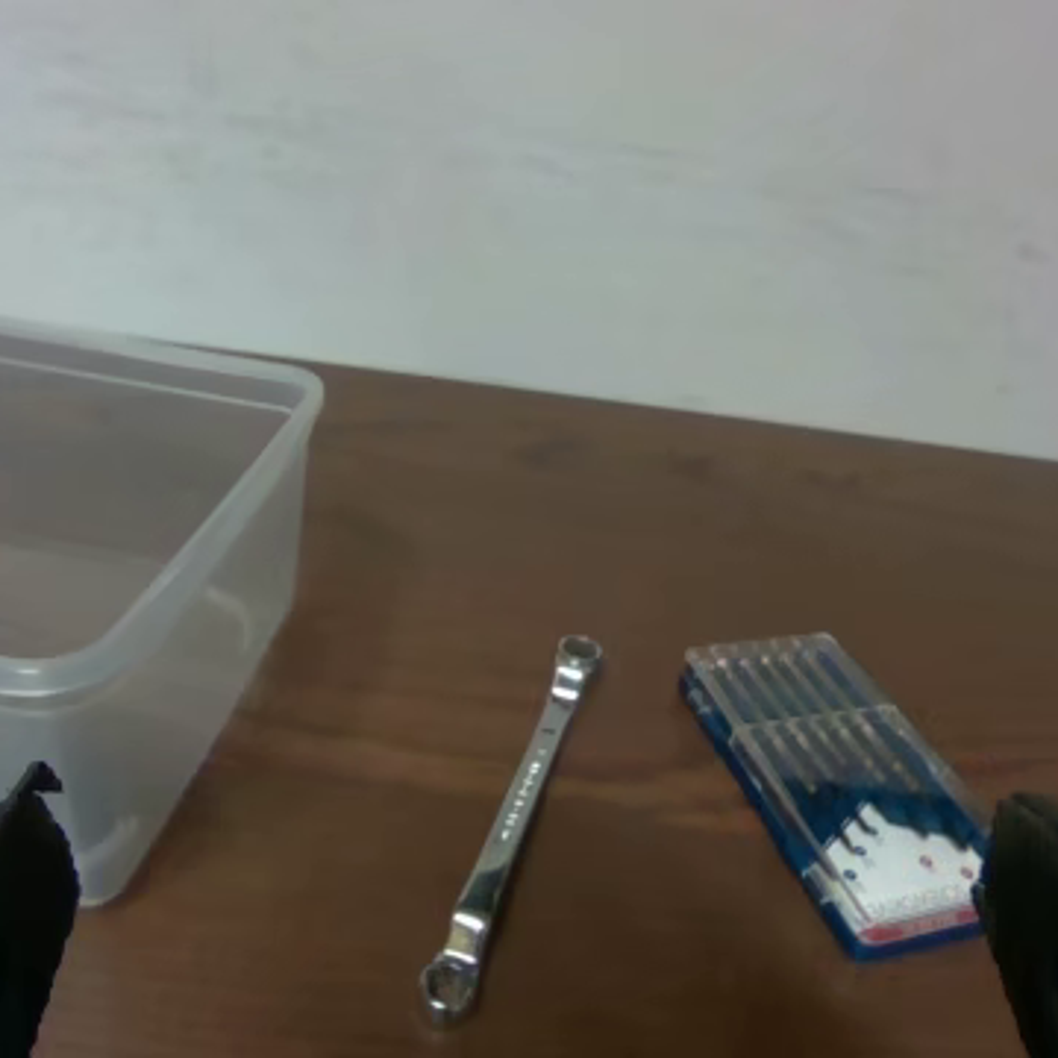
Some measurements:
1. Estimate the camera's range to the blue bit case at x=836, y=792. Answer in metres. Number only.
0.332
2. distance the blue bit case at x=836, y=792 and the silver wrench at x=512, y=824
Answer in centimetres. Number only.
11.5
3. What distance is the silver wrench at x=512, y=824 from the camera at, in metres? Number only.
0.314
